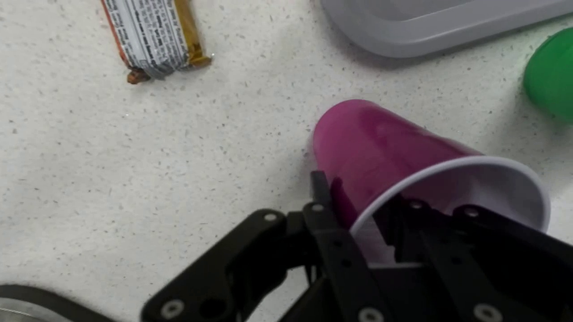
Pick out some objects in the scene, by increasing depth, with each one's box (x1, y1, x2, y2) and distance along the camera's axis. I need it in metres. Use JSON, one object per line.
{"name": "snack bar wrapper", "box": [101, 0, 211, 84], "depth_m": 0.176}
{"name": "gray plastic tray", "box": [322, 0, 573, 58], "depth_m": 0.203}
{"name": "green plastic object", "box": [523, 28, 573, 122], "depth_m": 0.211}

